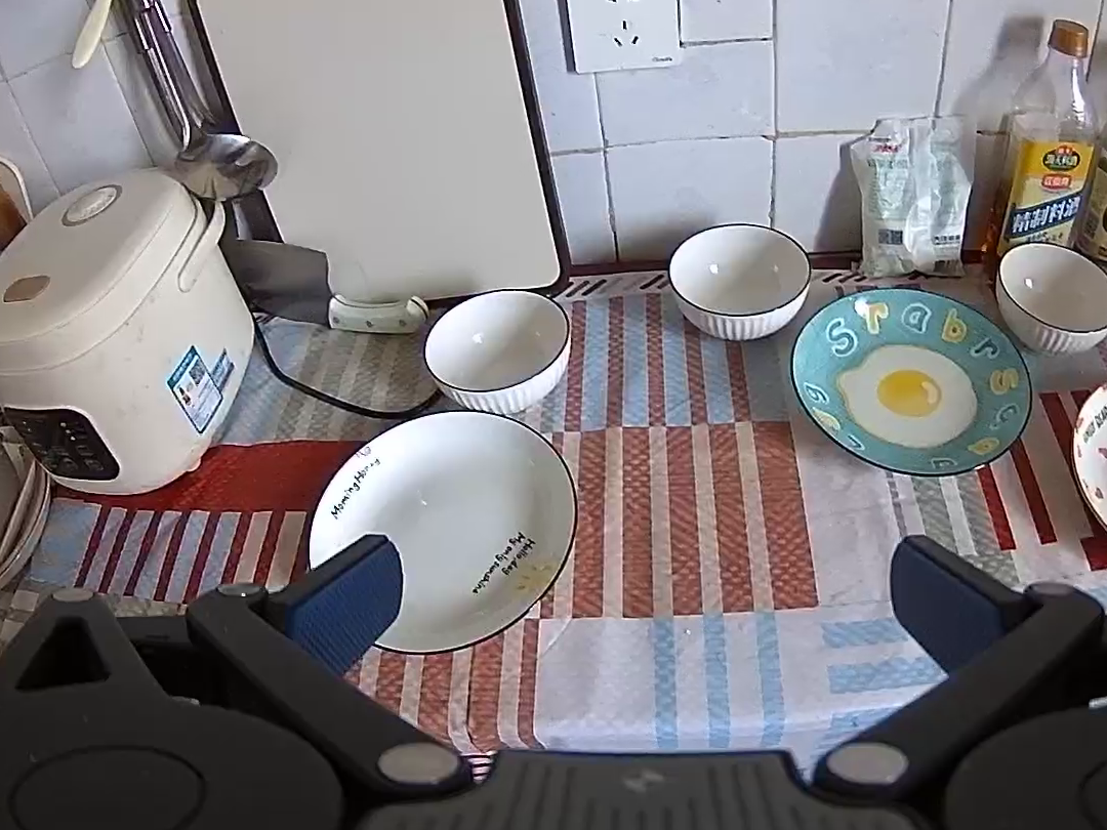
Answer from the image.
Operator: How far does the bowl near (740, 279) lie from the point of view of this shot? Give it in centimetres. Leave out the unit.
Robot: 66.9
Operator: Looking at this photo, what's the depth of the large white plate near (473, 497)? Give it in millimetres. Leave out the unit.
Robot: 567
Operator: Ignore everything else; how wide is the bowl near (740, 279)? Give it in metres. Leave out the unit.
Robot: 0.117
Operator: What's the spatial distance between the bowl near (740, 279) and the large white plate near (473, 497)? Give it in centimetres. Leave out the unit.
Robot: 29.7
